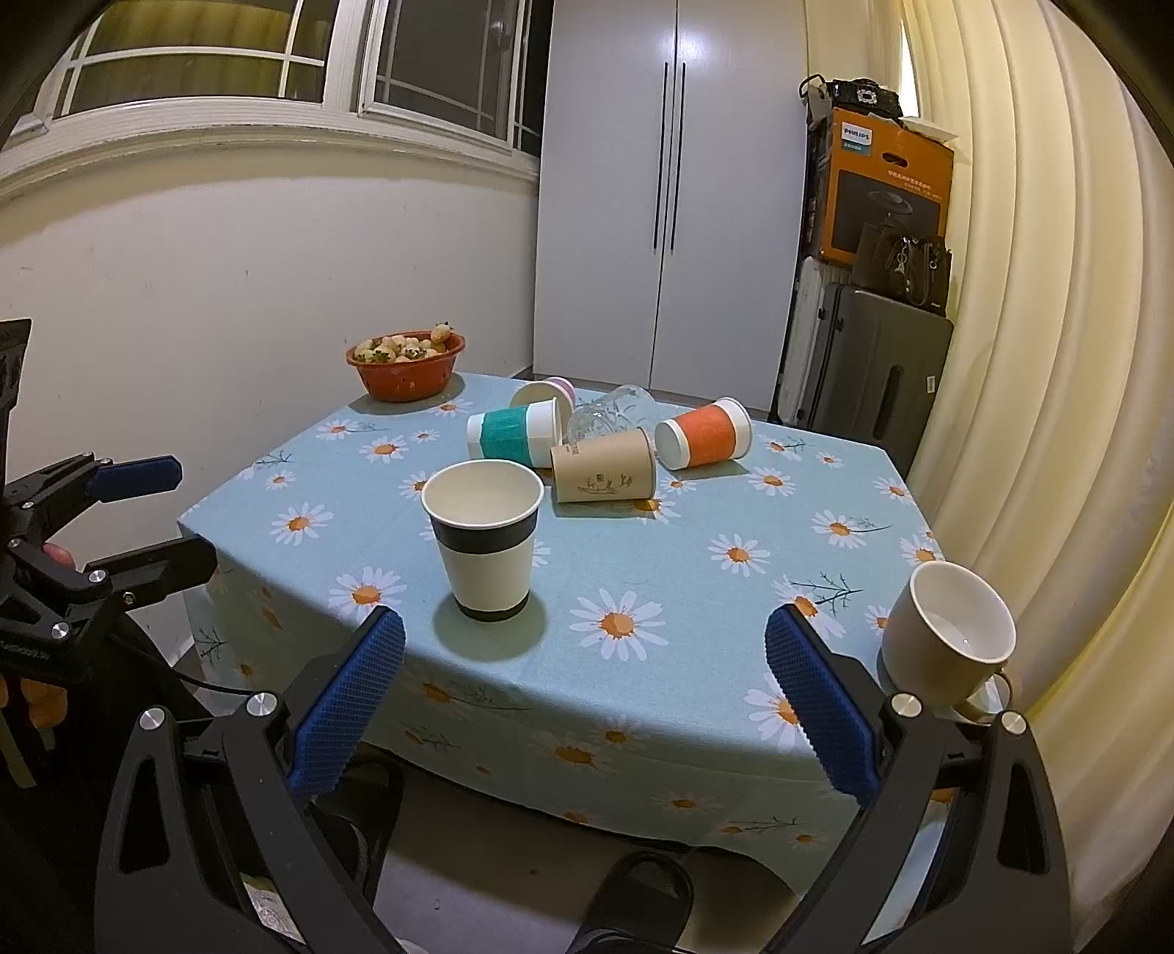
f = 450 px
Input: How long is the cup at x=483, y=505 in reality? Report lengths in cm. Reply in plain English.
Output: My estimate is 10.5 cm.
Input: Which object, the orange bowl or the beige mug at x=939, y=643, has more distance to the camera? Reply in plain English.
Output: My answer is the orange bowl.
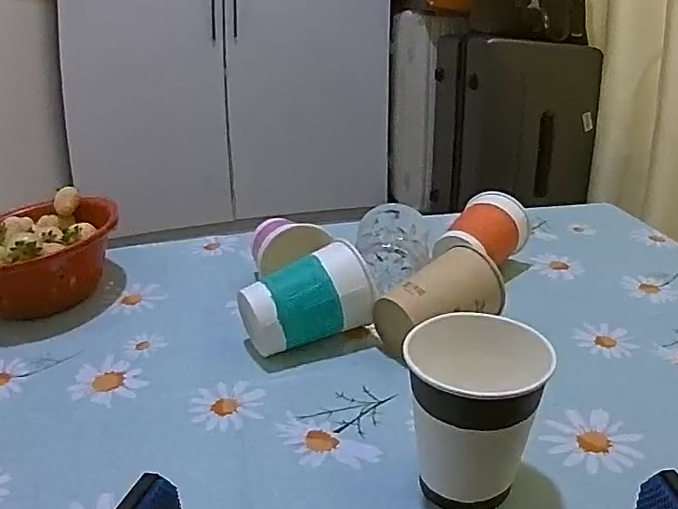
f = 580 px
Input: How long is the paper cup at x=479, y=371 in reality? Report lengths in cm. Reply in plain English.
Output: My estimate is 10.7 cm.
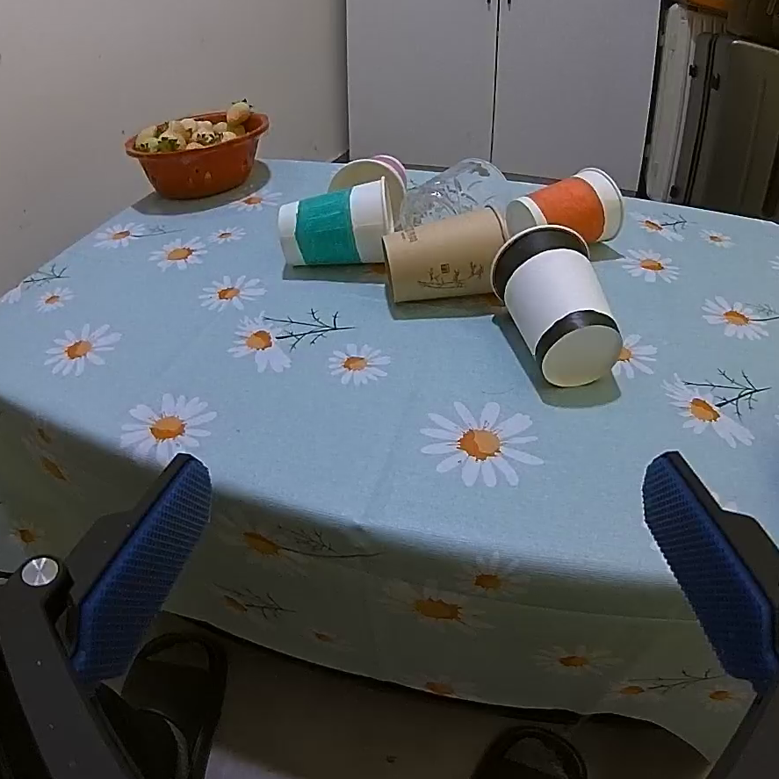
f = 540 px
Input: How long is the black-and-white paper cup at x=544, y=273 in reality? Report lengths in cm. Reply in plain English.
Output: My estimate is 10.9 cm.
